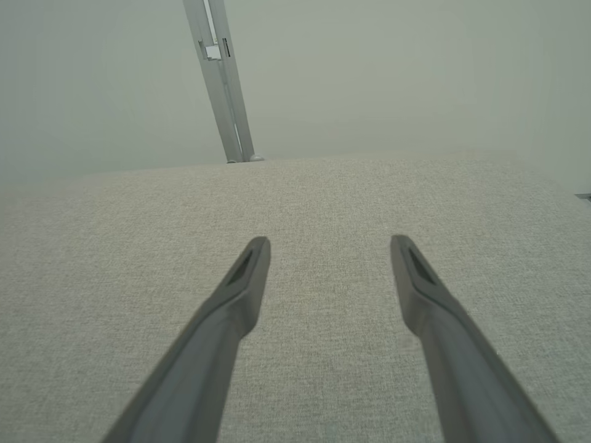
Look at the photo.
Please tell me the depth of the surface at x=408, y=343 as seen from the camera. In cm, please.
18.7 cm

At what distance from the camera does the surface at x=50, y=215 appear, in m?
0.354 m

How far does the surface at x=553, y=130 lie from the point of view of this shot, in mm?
613 mm

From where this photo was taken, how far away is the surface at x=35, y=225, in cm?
34.1 cm

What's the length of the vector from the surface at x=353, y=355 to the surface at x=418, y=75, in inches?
23.3 in

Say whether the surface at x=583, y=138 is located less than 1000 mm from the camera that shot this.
Yes

